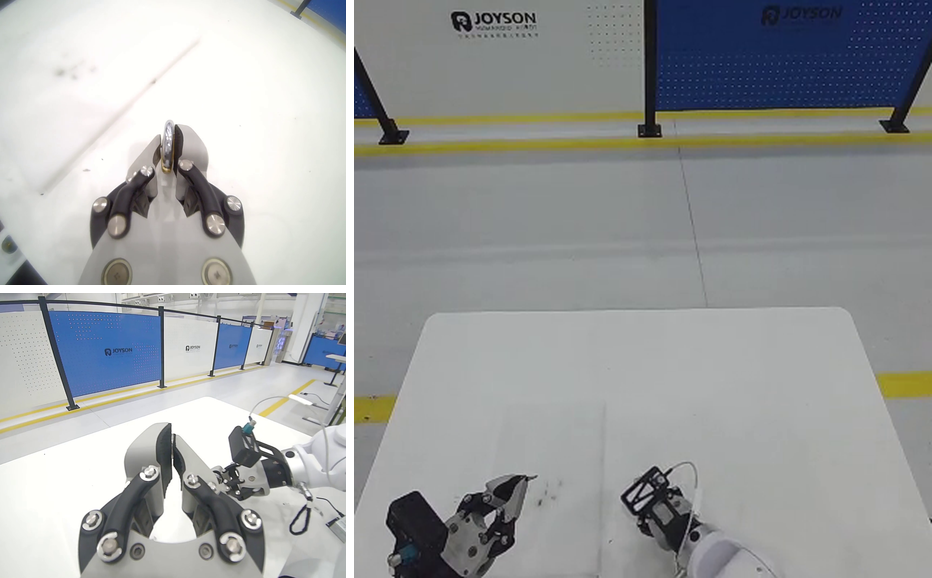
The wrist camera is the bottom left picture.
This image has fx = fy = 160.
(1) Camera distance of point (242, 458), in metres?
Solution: 0.236 metres
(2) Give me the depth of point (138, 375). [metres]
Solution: 2.488 metres
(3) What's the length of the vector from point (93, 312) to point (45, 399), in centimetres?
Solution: 112.3 centimetres
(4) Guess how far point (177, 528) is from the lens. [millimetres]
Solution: 299 millimetres
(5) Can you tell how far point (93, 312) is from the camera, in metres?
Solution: 1.771 metres
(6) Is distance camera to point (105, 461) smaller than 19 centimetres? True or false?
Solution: False
